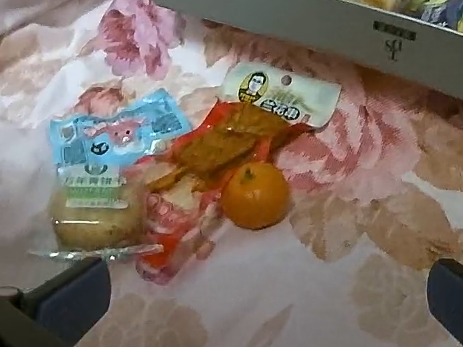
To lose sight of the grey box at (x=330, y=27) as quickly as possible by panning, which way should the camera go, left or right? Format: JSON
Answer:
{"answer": "left"}
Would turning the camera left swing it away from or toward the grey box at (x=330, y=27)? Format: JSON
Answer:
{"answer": "away from"}
